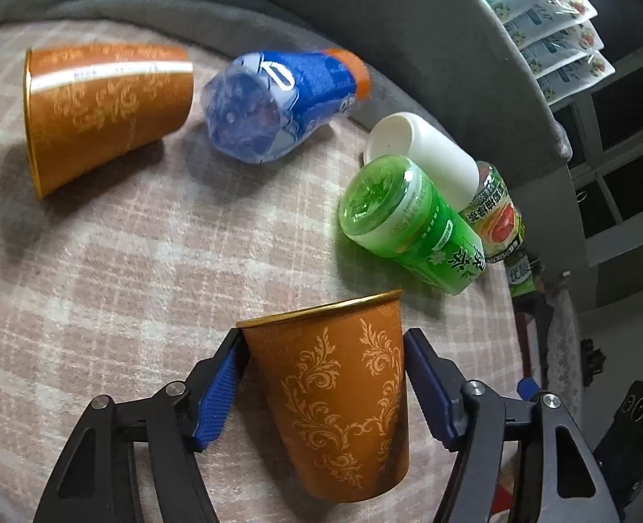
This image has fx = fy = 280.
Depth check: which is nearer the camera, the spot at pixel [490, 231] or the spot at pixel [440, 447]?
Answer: spot at pixel [440, 447]
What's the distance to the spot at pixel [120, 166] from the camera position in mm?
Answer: 114
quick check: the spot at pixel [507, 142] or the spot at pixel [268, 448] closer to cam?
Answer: spot at pixel [268, 448]
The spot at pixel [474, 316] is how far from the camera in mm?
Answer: 280
